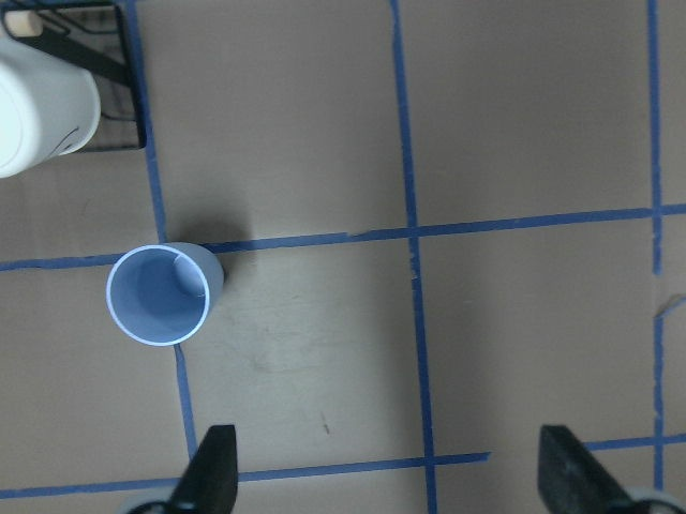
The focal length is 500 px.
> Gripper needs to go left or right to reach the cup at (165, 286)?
left
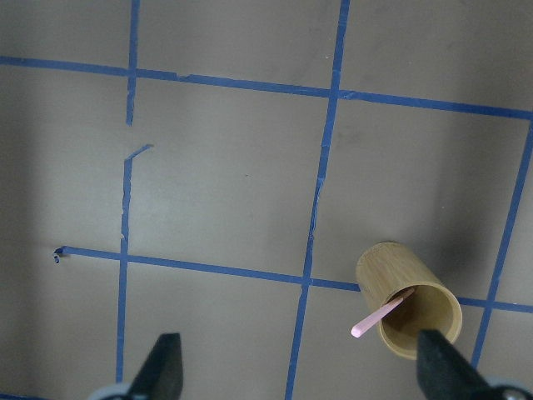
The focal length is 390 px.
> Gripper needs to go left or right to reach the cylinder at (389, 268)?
right
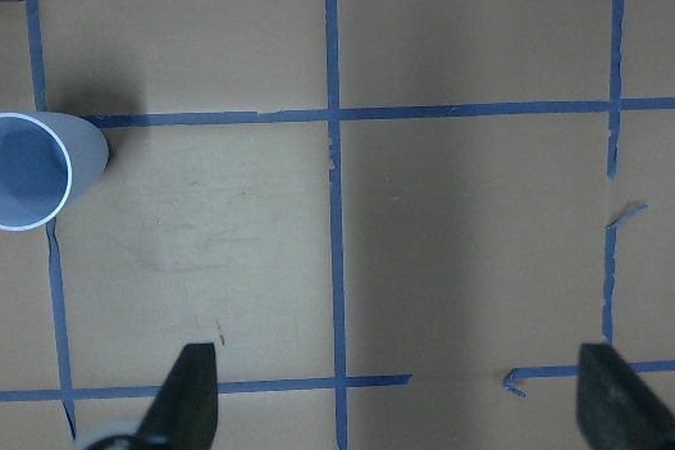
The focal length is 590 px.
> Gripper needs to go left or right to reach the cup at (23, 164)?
left
